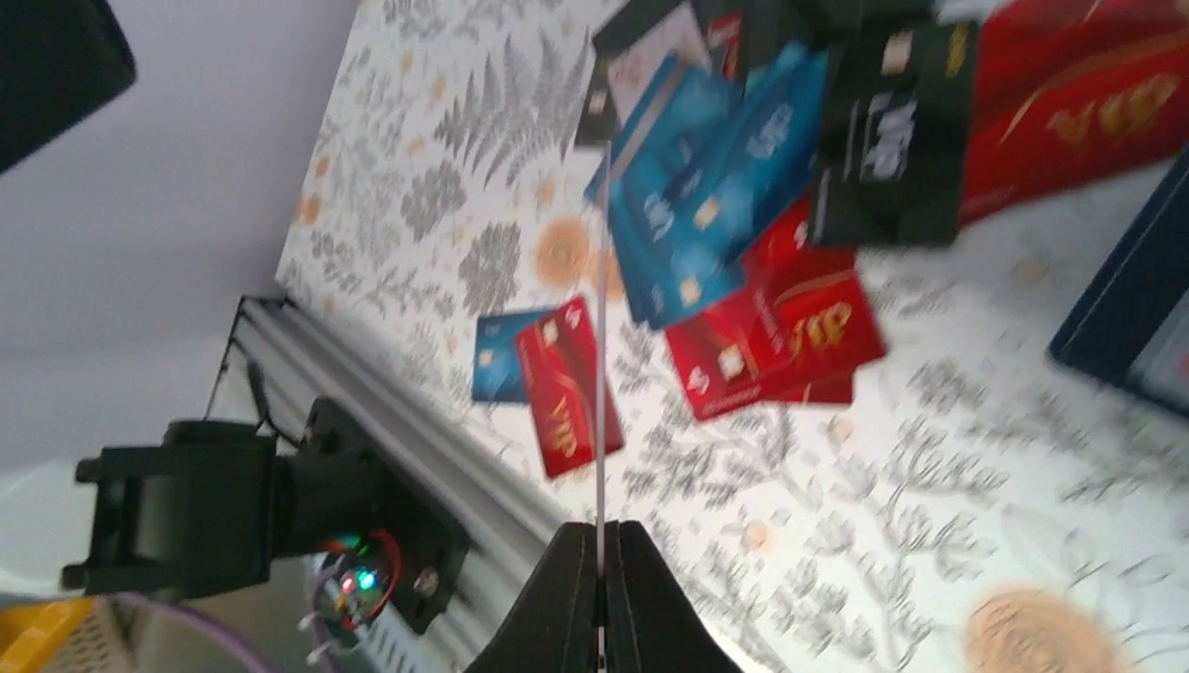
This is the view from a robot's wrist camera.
Sliding the black card at (x=898, y=108) toward the red VIP card at (x=555, y=344)? Push it left or right, as the camera sees it?
Answer:
left
If the black card at (x=898, y=108) were pushed a little toward the right edge of the frame, would it get farther from the centre?
Answer:
yes
